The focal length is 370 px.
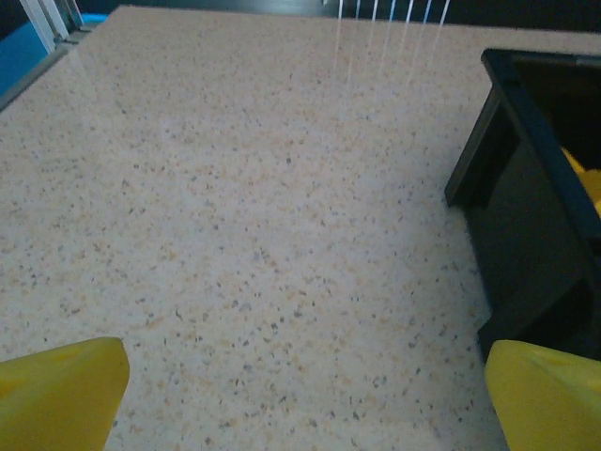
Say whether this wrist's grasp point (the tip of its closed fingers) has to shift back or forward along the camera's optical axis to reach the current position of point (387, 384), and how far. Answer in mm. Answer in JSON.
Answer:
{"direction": "forward", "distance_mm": 59}

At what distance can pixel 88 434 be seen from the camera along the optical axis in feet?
0.260

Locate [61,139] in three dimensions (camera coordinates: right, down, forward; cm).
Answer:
(-16.8, -6.0, 25.5)

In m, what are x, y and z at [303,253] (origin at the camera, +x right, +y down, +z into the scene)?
(0.002, 0.015, 0.195)

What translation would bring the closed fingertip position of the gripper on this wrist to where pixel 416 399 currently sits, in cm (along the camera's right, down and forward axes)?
(4.6, 3.7, 5.5)

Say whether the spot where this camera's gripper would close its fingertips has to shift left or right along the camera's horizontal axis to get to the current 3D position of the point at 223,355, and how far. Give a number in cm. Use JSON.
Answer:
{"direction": "left", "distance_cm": 3.5}

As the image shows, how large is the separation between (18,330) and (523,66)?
0.878 ft

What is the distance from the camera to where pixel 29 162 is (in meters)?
0.239

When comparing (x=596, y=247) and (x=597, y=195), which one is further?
(x=597, y=195)

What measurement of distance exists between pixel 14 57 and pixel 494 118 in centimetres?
45.5

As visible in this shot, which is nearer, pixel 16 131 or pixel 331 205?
pixel 331 205

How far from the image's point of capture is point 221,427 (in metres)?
0.141

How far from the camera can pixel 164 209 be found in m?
0.213

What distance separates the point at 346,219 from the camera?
211 millimetres

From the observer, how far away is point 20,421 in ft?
0.200

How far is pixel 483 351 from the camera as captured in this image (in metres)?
0.159

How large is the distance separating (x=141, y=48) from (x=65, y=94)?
0.301ft

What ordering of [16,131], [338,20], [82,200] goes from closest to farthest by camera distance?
[82,200] → [16,131] → [338,20]

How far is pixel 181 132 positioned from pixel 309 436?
0.211 meters

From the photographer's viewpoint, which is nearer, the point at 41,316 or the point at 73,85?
the point at 41,316

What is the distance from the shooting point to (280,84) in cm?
30.7

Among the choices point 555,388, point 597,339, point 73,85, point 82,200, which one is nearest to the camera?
point 555,388

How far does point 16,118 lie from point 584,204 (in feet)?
1.137

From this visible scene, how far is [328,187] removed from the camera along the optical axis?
8.95 inches

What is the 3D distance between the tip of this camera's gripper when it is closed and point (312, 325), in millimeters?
77

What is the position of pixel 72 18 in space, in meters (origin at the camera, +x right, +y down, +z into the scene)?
(-0.260, -0.236, 0.413)

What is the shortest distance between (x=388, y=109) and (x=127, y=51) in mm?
250
